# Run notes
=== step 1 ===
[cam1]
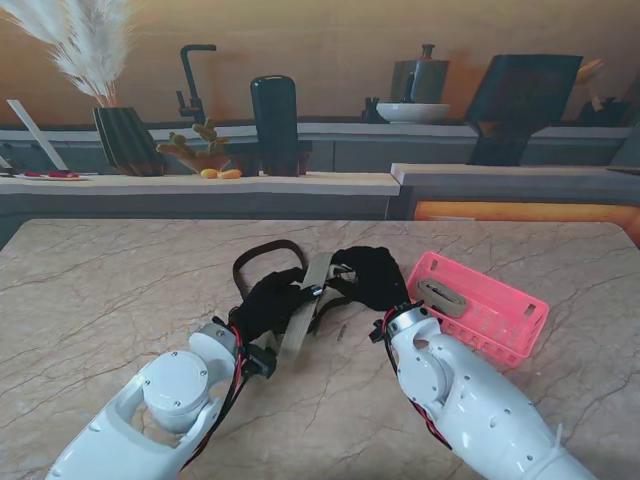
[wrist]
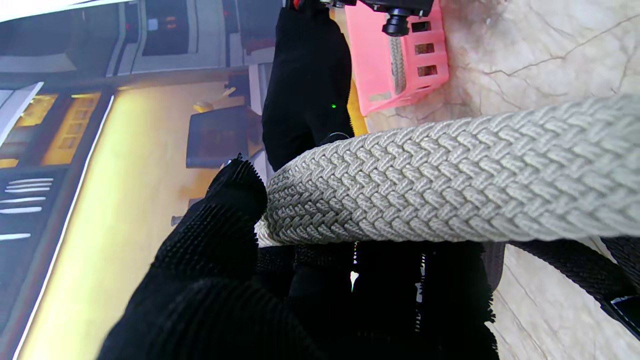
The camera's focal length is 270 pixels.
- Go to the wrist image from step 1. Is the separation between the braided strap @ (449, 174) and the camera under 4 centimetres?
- No.
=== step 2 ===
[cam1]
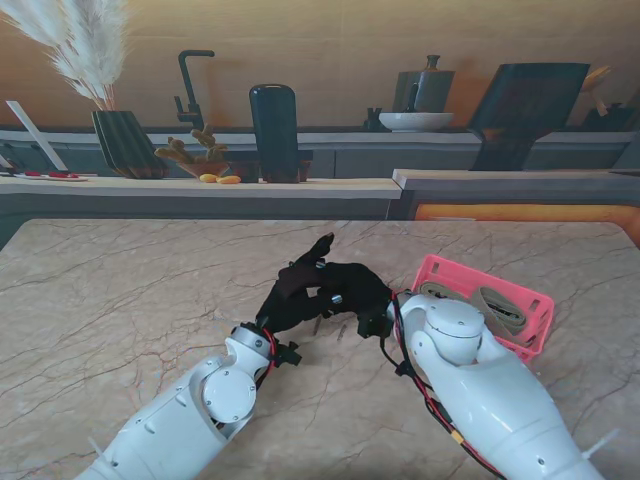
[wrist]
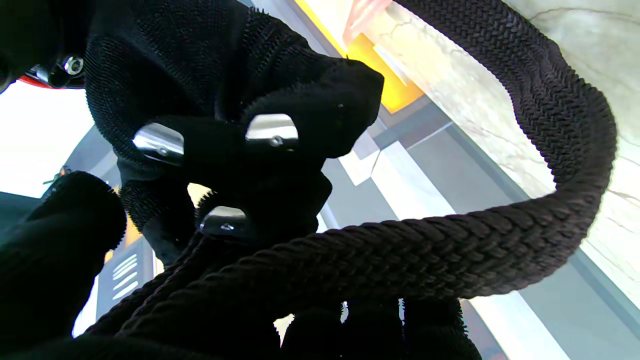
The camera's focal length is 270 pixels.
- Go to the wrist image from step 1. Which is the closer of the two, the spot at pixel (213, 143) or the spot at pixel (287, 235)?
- The spot at pixel (287, 235).
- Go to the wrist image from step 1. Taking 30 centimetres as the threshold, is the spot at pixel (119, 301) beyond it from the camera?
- Yes.
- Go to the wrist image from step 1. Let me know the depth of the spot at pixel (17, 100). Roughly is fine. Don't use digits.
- Sixty-four centimetres.
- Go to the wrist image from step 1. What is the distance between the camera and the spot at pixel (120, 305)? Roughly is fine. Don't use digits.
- Forty-one centimetres.
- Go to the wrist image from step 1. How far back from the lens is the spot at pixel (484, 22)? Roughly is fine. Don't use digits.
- Twenty-five centimetres.
